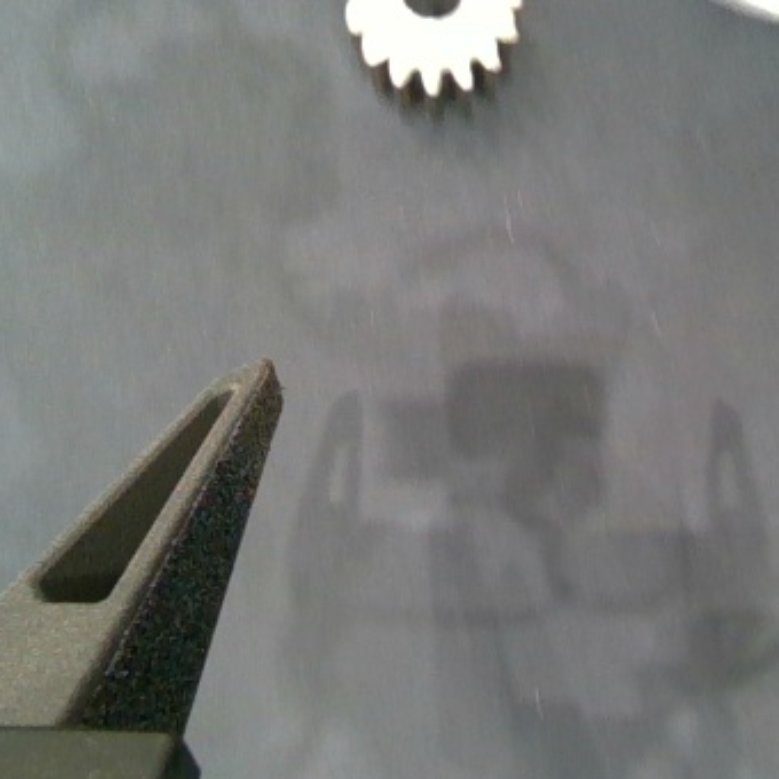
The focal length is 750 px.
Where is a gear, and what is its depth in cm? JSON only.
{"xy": [429, 42], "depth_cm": 17.8}
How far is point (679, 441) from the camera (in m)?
0.212
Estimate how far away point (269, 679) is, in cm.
20.6
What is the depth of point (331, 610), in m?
0.207
